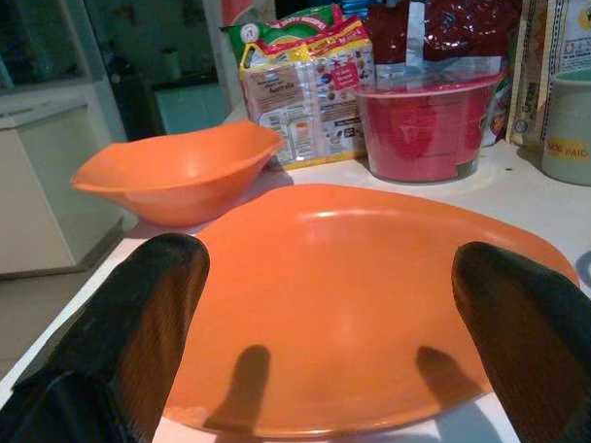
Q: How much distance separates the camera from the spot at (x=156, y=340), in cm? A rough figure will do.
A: 7 cm.
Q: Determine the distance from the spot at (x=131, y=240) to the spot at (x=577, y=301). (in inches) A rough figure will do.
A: Approximately 13 in.
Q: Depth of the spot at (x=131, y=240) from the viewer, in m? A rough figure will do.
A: I'd say 0.34 m.
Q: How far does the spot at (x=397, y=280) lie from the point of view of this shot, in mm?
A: The spot at (x=397, y=280) sits about 235 mm away.
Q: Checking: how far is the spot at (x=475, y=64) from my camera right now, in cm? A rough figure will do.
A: Around 41 cm.
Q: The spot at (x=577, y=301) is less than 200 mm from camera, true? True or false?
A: true
